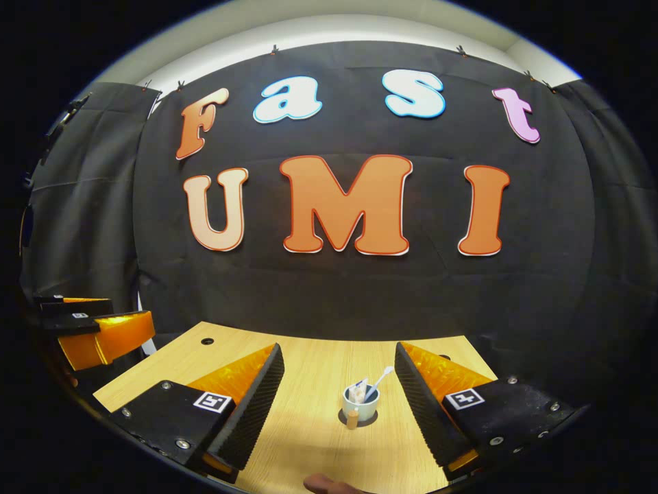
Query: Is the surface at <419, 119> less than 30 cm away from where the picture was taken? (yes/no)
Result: no
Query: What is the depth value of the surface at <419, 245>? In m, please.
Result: about 0.595 m
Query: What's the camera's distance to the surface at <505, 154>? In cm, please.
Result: about 46.4 cm
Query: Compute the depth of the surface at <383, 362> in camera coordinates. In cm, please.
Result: about 57.8 cm
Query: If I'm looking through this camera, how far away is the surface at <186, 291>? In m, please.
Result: about 0.784 m
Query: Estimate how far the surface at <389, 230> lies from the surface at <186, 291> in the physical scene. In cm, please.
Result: about 85.4 cm
